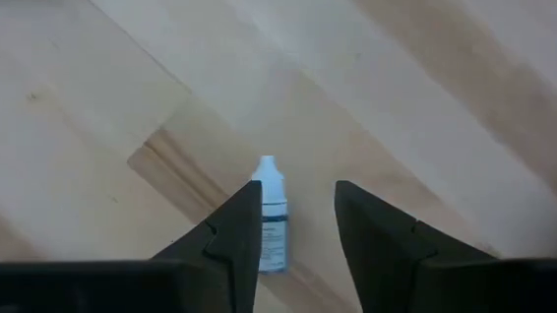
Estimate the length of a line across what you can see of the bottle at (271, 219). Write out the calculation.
Real span ≈ 5.0 cm
Endpoints: (267, 155), (275, 272)
Span in pixels = √((275 - 267)² + (272 - 155)²) = 117 px
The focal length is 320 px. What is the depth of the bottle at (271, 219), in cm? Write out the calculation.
Distance = focal length · real span / span in pixels = 320 · 5.0 / 117 = 13.7 cm
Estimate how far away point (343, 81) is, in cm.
15.6
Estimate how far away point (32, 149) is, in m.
0.140
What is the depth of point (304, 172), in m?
0.151
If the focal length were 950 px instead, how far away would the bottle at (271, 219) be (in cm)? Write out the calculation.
Distance = focal length · real span / span in pixels = 950 · 5.0 / 117 = 40.6 cm
